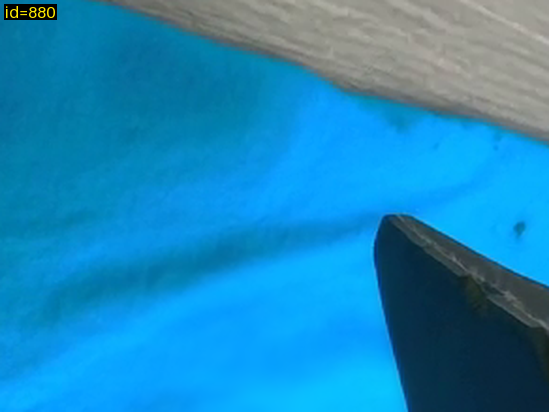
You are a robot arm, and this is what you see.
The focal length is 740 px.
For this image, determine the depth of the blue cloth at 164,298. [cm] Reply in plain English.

From the lens, the blue cloth at 164,298 is about 18.5 cm away.

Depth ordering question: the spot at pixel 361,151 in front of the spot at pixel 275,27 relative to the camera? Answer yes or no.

No.

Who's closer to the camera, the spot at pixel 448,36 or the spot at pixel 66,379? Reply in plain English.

Checking the spot at pixel 448,36 against the spot at pixel 66,379, the one with less depth is the spot at pixel 66,379.

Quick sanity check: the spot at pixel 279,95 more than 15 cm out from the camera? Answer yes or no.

Yes.

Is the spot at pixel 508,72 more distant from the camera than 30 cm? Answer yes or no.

No.

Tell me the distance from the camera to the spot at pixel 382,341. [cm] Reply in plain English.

The camera is separated from the spot at pixel 382,341 by 24.3 cm.

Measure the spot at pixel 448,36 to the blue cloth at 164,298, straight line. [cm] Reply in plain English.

The segment joining the spot at pixel 448,36 and the blue cloth at 164,298 has a length of 11.3 cm.

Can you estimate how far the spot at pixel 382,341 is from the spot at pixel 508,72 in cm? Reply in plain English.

Taking depth into account, the spot at pixel 508,72 and the spot at pixel 382,341 are 9.4 cm apart.

